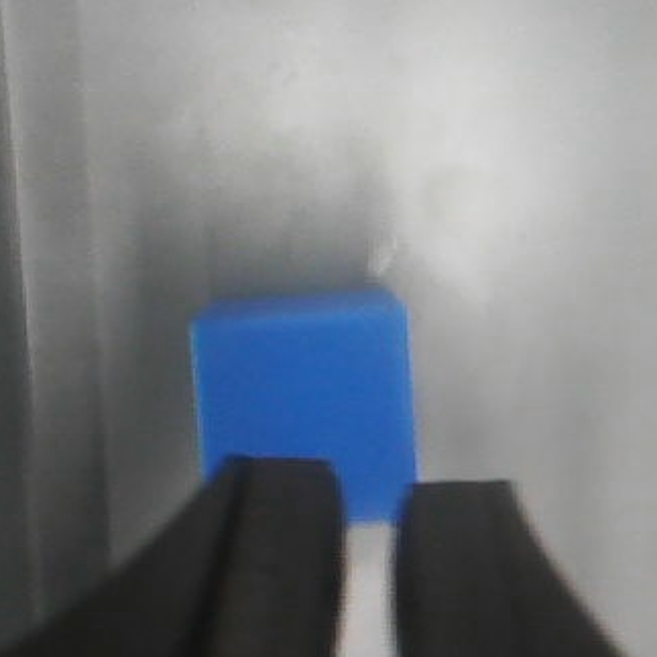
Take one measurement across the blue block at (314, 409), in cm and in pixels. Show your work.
Real size ≈ 3.4 cm
Edge pixels: (197, 419), (412, 402)
Size in pixels = √((412 − 197)² + (419 − 402)²) = 216 px
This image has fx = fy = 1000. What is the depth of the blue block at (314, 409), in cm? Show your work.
Depth = focal length × real size / size in pixels = 1000 × 3.4 / 216 = 15.7 cm
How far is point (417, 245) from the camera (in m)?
0.190
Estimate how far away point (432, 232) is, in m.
0.190
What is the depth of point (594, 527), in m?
0.201
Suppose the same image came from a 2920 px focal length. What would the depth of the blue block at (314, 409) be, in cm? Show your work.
Depth = focal length × real size / size in pixels = 2920 × 3.4 / 216 = 46.0 cm
